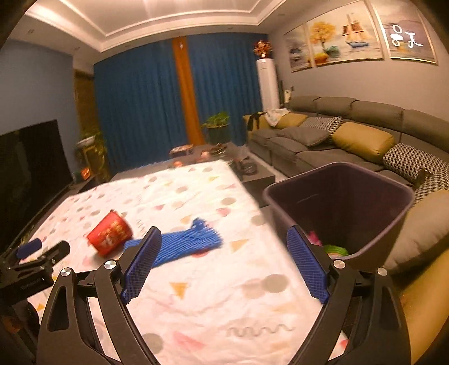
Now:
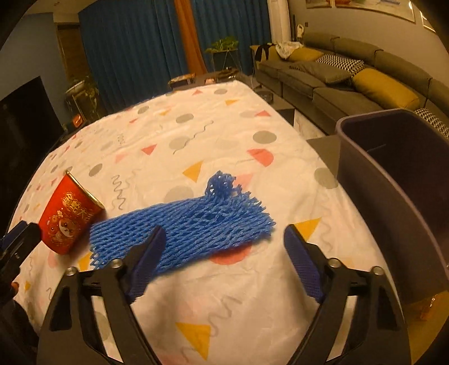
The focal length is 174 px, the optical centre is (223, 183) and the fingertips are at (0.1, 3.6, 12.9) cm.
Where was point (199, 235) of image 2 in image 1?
[184, 245]
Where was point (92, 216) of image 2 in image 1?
[127, 236]
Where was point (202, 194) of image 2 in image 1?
[188, 228]
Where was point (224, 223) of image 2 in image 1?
[198, 240]
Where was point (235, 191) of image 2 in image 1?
[206, 227]
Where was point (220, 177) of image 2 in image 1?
[198, 220]
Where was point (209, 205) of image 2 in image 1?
[191, 232]
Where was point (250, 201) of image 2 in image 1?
[212, 231]
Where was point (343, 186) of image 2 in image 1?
[269, 224]
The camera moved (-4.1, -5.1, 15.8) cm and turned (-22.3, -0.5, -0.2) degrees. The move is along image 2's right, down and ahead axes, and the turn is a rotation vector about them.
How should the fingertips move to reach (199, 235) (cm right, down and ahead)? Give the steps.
In image 1: (184, 245)
Lens distortion: small
Corrected for the turn = (184, 245) rotated by (22.3, 0.5, 0.2) degrees = (188, 175)
Shift in y = 175 - 235 = -60 px
Pixels from centre = 175 - 183 = -8 px
Depth = (focal length * move down - pixels from centre * move ahead) / shift = (174 * (-5.1) - (-8) * 15.8) / (-60) = (-887.4 - (-126.4)) / (-60) = -761 / (-60) = 12.7 cm
Right of the camera = (x - centre x) * depth / focal length = (199 - 223) * 12.7 / 174 = -1.8 cm
Down from the camera = (y - centre y) * depth / focal length = (235 - 183) * 12.7 / 174 = 3.8 cm
Offset = (right, down, depth) - fingertips = (-1.8, 3.8, 12.7) - (0.1, 3.6, 12.9) = (-1.9, 0.2, -0.2) cm
Between the fingers? yes
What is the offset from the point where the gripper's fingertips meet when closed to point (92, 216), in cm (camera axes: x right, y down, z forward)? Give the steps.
In image 1: (127, 236)
Lens distortion: too large to triangulate
Estimated depth: about 15.0 cm
Right of the camera: about -14.5 cm
Down from the camera: about 3.6 cm
Offset = (right, down, depth) - fingertips = (-14.5, 3.6, 15.0) - (0.1, 3.6, 12.9) = (-14.6, 0.0, 2.1) cm
Between the fingers? no
